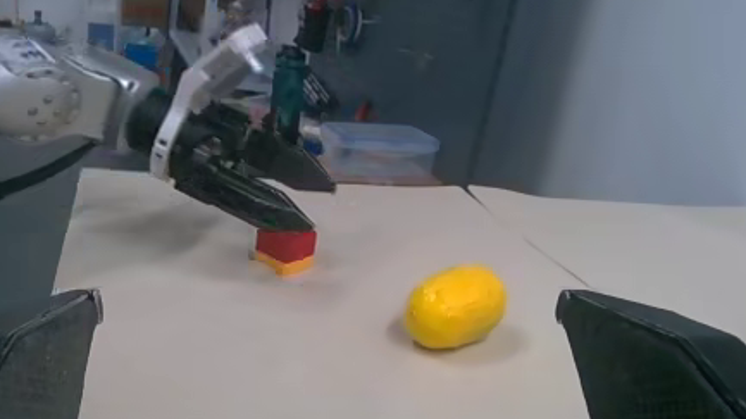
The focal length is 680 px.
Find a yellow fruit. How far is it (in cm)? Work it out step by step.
Pixel: (459, 304)
Edges: (405, 322), (506, 292)
Size in the image = sqrt((506 - 405)^2 + (322 - 292)^2) = 105 px
Actual size ≈ 6.2 cm
Distance = focal length * actual size / size in the image = 680 * 6.2 / 105 = 40.2 cm
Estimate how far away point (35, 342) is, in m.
0.077
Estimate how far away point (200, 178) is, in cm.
42.9
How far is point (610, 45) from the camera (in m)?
1.052
